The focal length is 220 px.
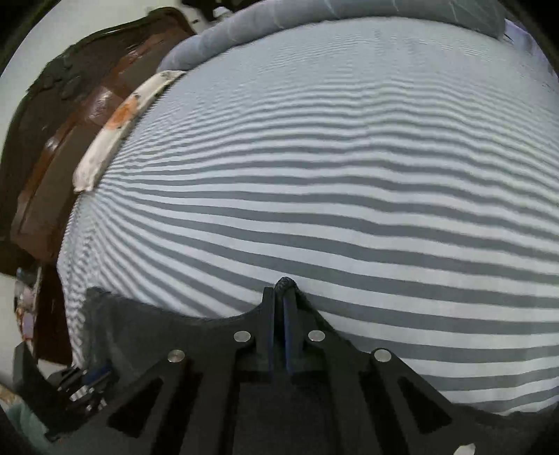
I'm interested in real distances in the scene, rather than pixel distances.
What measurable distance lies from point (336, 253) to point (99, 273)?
37.8 cm

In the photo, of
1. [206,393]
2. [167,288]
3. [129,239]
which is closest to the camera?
[206,393]

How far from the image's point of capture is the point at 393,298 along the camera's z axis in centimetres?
10.7

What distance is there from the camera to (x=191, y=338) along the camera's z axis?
0.467 ft

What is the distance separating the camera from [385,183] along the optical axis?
136 mm

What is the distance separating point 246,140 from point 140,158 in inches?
12.23

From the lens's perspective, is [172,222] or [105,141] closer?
[172,222]

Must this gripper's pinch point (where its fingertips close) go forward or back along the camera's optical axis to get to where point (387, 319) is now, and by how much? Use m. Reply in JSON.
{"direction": "back", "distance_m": 0.026}

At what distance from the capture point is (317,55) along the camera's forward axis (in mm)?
266

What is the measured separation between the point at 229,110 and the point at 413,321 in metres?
0.33

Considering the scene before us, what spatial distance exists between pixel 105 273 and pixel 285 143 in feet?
1.07

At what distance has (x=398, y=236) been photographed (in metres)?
0.12

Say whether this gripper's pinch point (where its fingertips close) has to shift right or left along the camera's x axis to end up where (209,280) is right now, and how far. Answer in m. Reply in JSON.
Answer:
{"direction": "left", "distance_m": 0.057}

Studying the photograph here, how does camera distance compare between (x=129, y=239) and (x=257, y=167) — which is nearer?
(x=257, y=167)

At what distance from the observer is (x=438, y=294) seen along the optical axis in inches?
3.75

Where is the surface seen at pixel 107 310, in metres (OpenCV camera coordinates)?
(-0.220, 0.094, 0.199)

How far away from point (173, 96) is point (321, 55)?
0.51 meters

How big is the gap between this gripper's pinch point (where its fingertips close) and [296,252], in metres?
0.03

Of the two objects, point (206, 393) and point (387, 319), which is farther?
point (387, 319)

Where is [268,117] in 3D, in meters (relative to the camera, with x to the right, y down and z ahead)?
(-0.013, -0.140, 0.225)

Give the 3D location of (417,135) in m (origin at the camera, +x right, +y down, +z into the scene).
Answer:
(0.115, -0.084, 0.139)

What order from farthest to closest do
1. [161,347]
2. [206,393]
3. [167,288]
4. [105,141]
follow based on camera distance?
[105,141]
[167,288]
[161,347]
[206,393]

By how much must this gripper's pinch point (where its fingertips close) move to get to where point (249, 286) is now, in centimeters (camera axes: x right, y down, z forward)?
(-2.2, -0.2, 2.0)

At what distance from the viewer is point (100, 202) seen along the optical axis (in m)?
0.42

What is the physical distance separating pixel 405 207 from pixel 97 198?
2.283 ft

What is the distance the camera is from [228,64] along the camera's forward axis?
0.43m

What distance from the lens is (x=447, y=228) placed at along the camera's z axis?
0.11m
